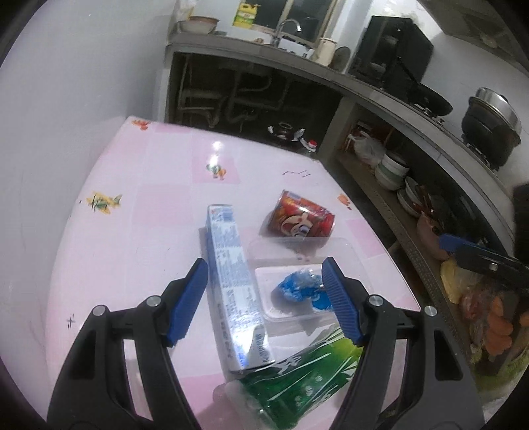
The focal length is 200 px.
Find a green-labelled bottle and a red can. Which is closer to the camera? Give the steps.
Green-labelled bottle: at (320, 369), depth ~ 13.2 cm
Red can: at (298, 217), depth ~ 28.3 cm
Comparison: 13.2 < 28.3
Closer: green-labelled bottle
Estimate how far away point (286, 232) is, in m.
0.295
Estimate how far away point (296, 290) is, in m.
0.214
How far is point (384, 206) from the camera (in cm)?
79.7
